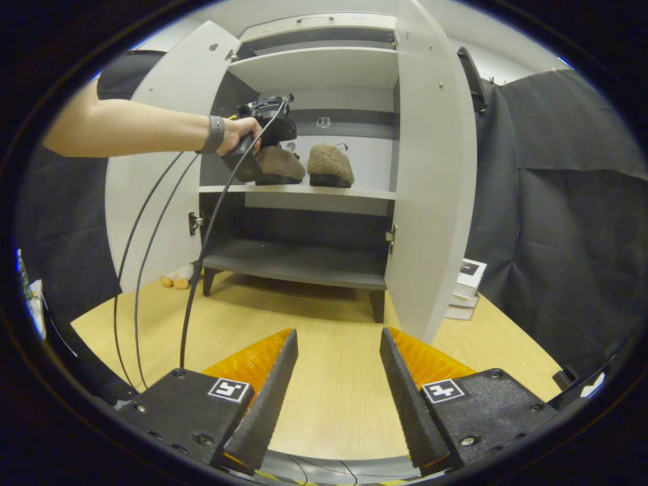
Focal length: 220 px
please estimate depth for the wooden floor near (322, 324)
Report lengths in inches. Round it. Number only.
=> 17
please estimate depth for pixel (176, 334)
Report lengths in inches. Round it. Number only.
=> 13
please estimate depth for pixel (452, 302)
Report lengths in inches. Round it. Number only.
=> 17
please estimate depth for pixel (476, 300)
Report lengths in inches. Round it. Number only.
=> 16
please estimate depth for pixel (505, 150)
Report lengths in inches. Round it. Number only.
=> 27
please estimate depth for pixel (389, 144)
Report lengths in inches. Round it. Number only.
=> 23
